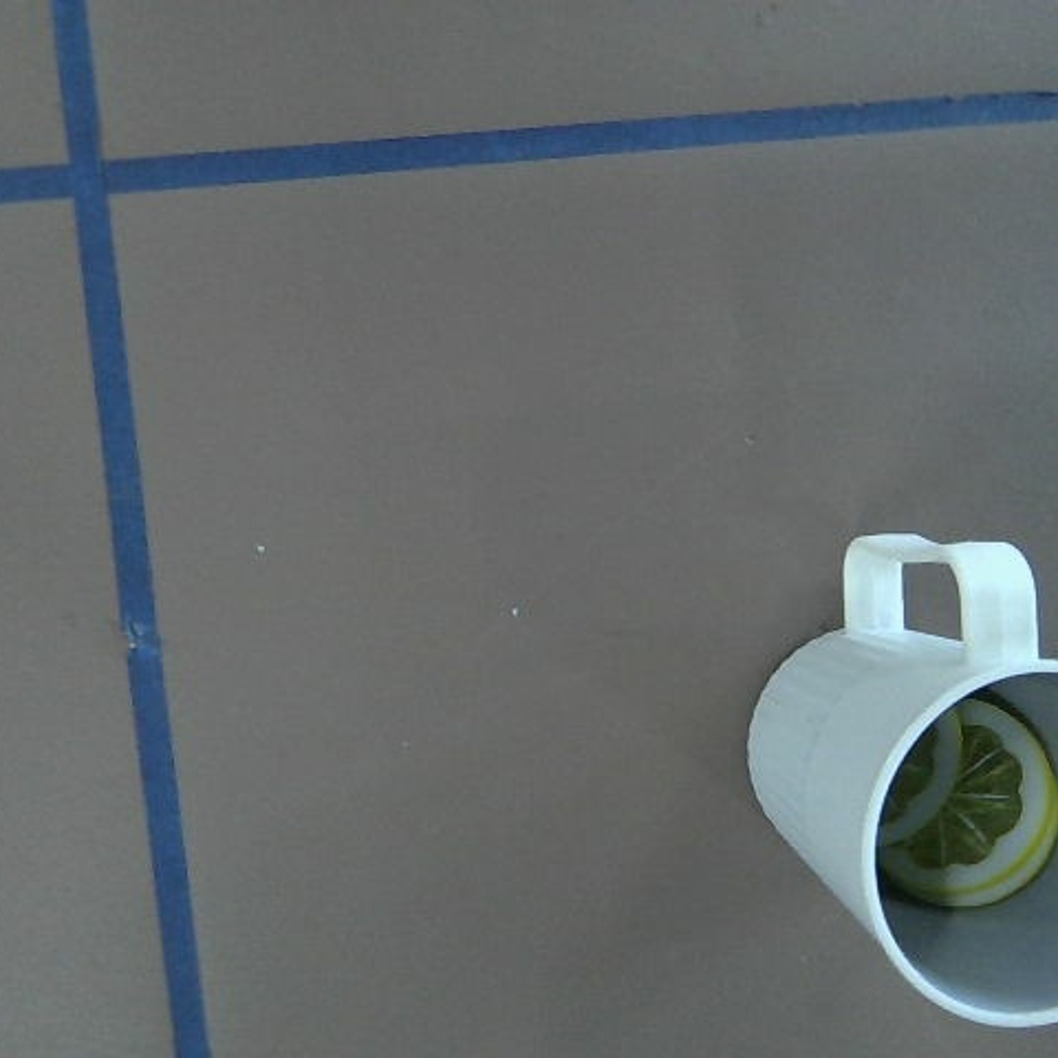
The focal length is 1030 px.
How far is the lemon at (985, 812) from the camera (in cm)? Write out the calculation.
True size: about 5.3 cm
Endpoints: (940, 902), (1027, 729)
Size in pixels = sqrt((1027 - 940)^2 + (902 - 729)^2) = 194 px
Distance from the camera = focal length * true size / size in pixels = 1030 * 5.3 / 194 = 28.1 cm
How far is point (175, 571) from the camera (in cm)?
29.8
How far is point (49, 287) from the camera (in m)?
0.291
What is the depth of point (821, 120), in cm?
31.4
